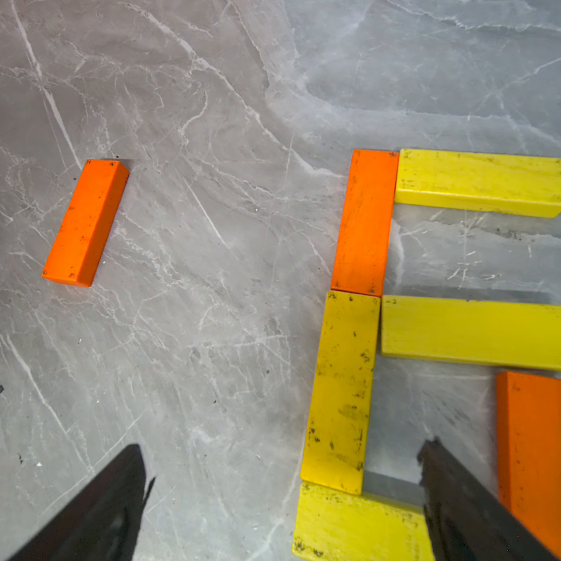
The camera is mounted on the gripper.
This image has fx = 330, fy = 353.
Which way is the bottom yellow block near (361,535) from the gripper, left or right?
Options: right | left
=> right
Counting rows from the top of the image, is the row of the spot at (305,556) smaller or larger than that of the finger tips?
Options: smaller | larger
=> larger
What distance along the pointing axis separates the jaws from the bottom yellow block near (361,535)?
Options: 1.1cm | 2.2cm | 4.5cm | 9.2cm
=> 2.2cm
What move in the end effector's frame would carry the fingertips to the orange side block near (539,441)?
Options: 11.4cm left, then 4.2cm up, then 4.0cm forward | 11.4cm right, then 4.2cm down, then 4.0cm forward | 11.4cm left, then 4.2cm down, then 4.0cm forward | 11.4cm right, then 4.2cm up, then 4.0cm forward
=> 11.4cm right, then 4.2cm down, then 4.0cm forward
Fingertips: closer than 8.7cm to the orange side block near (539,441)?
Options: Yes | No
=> No
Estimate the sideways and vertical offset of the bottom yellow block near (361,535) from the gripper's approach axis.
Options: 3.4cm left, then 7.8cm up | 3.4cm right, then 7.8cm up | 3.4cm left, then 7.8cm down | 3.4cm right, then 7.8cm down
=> 3.4cm right, then 7.8cm down
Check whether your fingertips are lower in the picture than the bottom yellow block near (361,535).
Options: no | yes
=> no
